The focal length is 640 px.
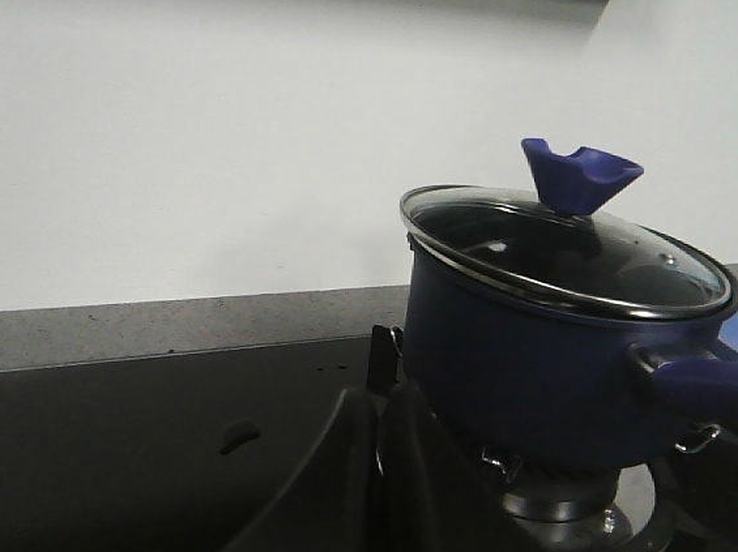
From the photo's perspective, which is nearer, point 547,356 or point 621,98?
point 547,356

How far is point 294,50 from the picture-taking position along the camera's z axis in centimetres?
50.3

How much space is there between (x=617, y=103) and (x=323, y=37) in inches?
12.11

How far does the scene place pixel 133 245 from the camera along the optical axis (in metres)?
0.521

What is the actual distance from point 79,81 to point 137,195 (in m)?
0.091

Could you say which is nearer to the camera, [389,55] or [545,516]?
[545,516]

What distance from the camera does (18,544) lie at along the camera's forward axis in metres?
0.313

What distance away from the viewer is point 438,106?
564mm

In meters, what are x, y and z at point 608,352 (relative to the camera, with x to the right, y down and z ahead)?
(0.099, 0.032, 0.267)

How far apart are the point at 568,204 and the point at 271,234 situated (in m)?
0.305

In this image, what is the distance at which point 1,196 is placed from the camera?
0.472 meters

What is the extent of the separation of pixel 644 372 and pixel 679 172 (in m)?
0.511

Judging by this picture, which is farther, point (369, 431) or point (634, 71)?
point (634, 71)

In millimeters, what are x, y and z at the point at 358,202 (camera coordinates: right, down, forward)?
(-9, -66, 576)

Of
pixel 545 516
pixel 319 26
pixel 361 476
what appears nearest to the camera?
pixel 361 476

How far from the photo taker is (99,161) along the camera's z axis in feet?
1.592

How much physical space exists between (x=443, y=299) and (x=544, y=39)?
37.4cm

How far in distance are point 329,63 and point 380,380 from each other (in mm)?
263

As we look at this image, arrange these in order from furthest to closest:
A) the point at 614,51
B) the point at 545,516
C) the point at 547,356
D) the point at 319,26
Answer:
the point at 614,51 → the point at 319,26 → the point at 545,516 → the point at 547,356

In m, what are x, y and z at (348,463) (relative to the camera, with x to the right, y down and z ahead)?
(-0.003, 0.025, 0.086)

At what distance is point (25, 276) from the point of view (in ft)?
1.645

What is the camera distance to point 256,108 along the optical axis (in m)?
0.510

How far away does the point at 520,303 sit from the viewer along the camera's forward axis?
267mm
